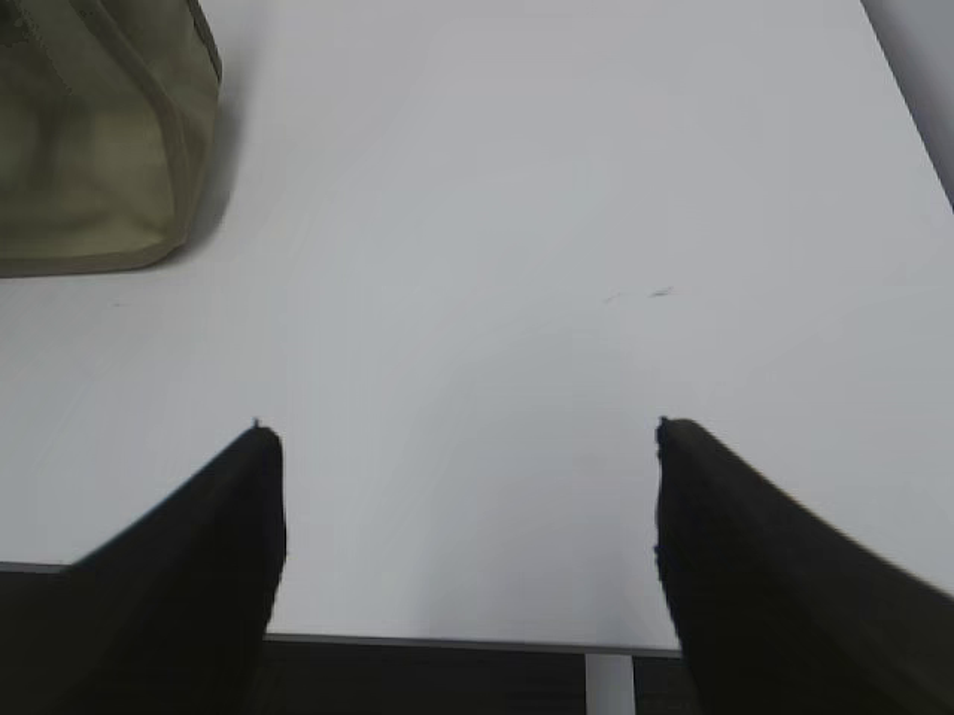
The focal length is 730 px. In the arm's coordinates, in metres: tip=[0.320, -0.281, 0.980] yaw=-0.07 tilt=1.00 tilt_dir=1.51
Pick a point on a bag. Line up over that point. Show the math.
Bag: at (111, 82)
Where the gripper would land: (478, 674)
Offset right in the image: about -0.170 m
Offset up in the image: about 0.249 m
Image right, in the arm's axes = (cos(yaw), sin(yaw)) = (cos(-0.07), sin(-0.07)) = (0.998, -0.070)
Image up, in the arm's axes = (-sin(yaw), cos(yaw)) = (0.070, 0.998)
Move = offset right * image right + offset up * image up = -0.170 * (0.998, -0.070) + 0.249 * (0.070, 0.998) = (-0.152, 0.260) m
Target = tip + move = (0.320, -0.281) + (-0.152, 0.260) = (0.168, -0.021) m
Distance to move = sqrt((-0.152)^2 + 0.260^2) = 0.301 m
Lined up before moving (within 0.02 m)? 0.301 >= 0.02, so no
